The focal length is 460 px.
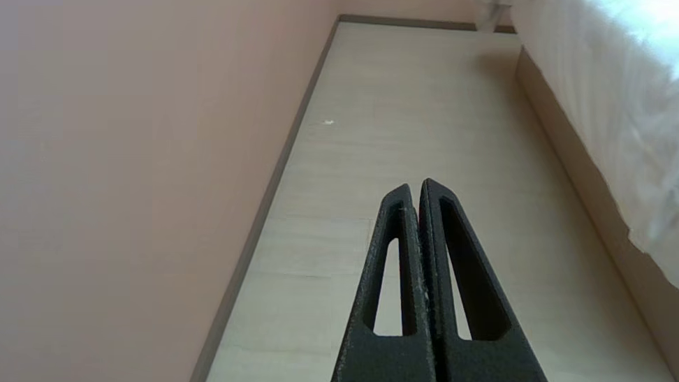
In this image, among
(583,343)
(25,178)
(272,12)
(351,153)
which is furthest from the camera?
(351,153)

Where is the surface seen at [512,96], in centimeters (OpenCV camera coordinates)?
(68.9, -37.6, 180.7)

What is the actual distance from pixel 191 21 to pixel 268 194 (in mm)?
558

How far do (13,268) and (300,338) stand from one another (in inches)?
22.83

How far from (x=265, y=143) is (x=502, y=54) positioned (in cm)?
152.7

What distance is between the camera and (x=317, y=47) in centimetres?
187.8

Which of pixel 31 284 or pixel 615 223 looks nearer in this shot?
pixel 31 284

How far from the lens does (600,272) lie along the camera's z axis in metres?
1.02

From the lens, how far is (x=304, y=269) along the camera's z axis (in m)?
1.03

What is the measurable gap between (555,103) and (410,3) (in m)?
1.34

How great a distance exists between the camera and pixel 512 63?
2.10m

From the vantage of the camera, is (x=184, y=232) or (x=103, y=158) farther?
(x=184, y=232)

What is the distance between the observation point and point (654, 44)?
69.7cm

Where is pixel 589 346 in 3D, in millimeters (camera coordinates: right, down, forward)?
(500, 310, 861)

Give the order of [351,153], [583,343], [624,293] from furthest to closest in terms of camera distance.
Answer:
[351,153] > [624,293] > [583,343]

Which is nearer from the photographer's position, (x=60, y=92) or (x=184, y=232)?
(x=60, y=92)

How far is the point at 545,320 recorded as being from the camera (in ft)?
2.99

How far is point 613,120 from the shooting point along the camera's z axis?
766 mm

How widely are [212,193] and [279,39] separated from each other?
0.60 m

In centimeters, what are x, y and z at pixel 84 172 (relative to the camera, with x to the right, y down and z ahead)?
(-24.8, -1.7, 46.7)

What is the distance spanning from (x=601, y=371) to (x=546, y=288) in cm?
21.4

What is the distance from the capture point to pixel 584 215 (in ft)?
3.92

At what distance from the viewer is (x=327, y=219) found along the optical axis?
1.18 metres
